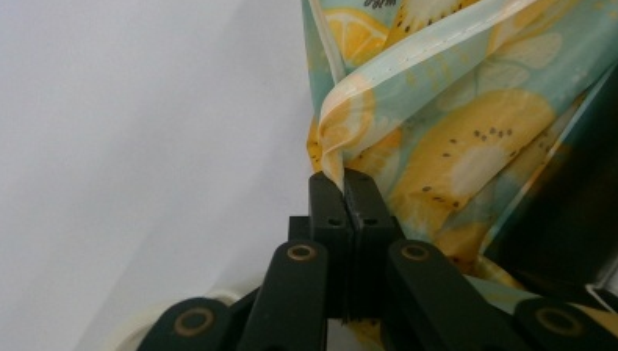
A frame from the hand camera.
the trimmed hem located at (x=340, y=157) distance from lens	9.9 centimetres
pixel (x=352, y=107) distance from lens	9.3 centimetres
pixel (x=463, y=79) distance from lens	9.9 centimetres
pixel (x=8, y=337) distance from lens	13.5 centimetres
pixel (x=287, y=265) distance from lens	6.8 centimetres
